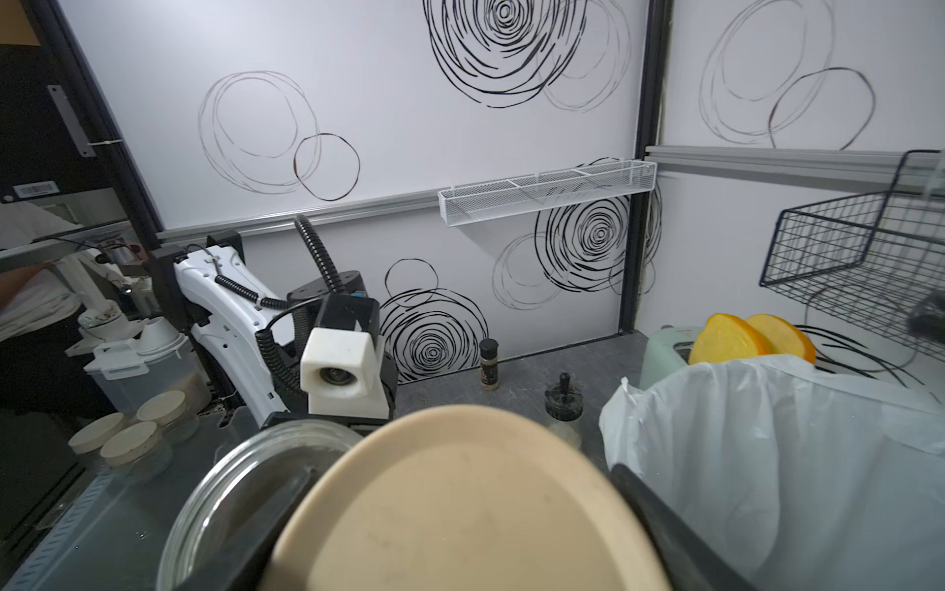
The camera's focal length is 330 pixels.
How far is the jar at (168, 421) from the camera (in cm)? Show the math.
Physical size ≈ 10.5 cm
Opposite edges: (155, 396), (180, 442)
Size in the image = √((180 − 155)² + (442 − 396)²) = 52 px
Distance from the camera = focal length × physical size ÷ size in the image = 330 × 10.5 ÷ 52 = 66.6 cm
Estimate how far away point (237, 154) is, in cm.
60.8
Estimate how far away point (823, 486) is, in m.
0.289
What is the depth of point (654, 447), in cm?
27.0
